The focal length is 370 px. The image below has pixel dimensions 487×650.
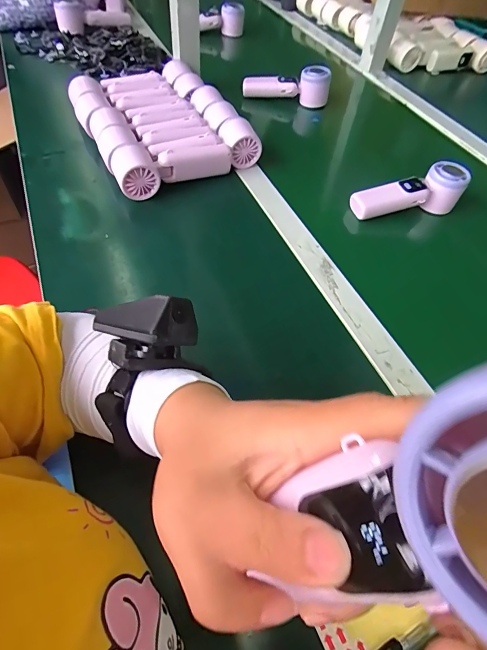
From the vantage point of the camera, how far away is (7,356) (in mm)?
231

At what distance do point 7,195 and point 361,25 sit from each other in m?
0.986

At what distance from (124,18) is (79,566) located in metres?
1.116

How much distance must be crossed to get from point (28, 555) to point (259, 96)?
31.28 inches

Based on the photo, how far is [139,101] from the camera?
0.601m

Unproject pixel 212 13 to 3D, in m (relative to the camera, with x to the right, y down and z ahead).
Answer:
(-0.073, -0.732, 0.881)

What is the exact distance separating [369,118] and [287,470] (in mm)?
1045

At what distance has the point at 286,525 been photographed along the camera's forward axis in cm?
11.1

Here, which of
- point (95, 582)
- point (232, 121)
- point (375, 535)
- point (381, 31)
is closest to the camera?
point (375, 535)

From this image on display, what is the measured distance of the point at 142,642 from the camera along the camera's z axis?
0.199m

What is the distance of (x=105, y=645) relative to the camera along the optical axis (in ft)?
0.588

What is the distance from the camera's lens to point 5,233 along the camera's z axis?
3.500 ft

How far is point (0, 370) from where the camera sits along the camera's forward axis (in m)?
0.222

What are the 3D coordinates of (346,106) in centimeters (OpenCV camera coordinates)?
(25.4, -53.7, 92.0)

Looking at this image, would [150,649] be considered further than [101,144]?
No

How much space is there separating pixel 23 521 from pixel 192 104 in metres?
0.635

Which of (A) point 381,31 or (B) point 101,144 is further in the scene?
(A) point 381,31

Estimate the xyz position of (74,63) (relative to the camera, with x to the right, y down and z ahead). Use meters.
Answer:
(-0.352, -0.542, 0.777)

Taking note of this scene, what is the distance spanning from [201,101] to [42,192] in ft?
0.954

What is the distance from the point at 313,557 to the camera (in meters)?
0.105

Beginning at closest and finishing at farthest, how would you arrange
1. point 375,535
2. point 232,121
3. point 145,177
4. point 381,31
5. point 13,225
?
point 375,535 < point 145,177 < point 232,121 < point 381,31 < point 13,225

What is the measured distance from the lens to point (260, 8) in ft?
3.627

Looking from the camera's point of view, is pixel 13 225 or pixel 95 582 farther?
pixel 13 225
